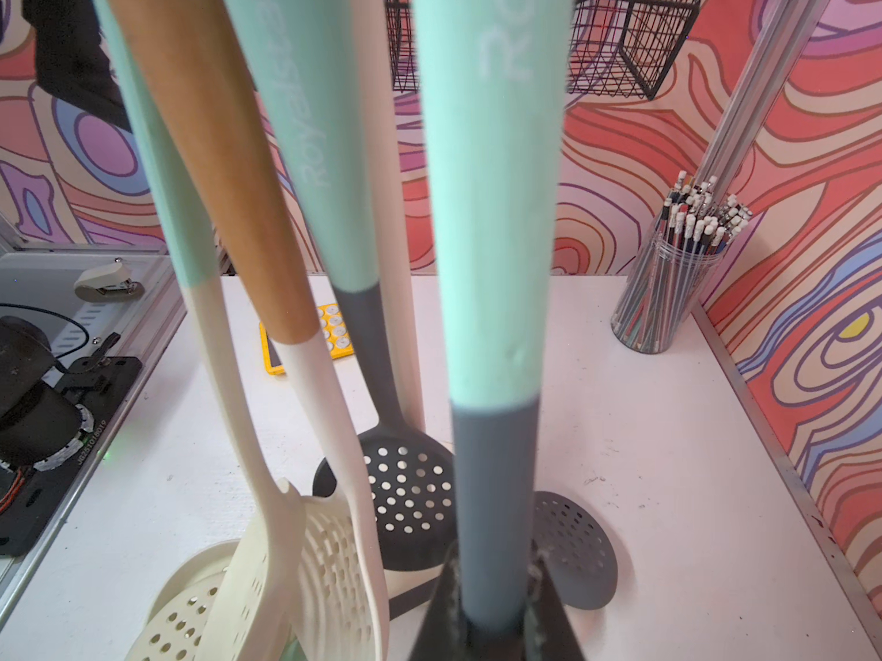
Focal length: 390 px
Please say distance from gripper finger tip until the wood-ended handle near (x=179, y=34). Roughly 12.5 centimeters.
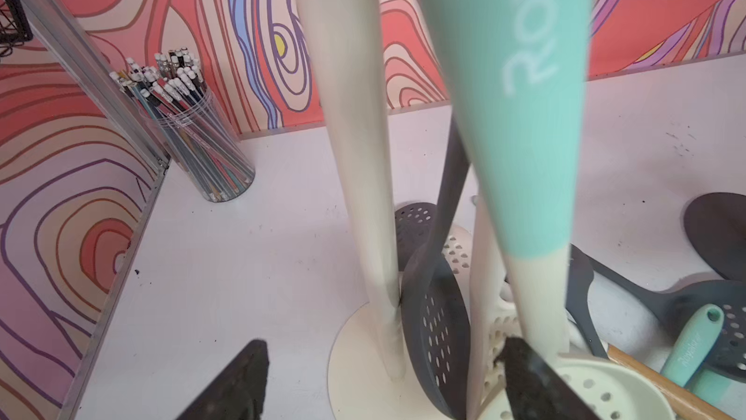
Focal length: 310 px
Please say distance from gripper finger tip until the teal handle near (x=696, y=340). Roughly 34.9 centimeters.
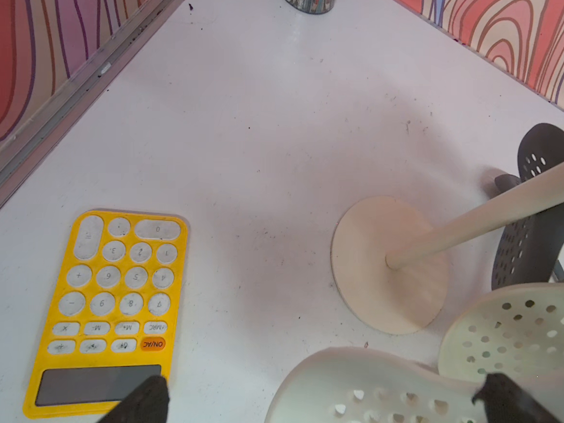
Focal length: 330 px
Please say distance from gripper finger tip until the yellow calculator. Roughly 21.7 centimeters.
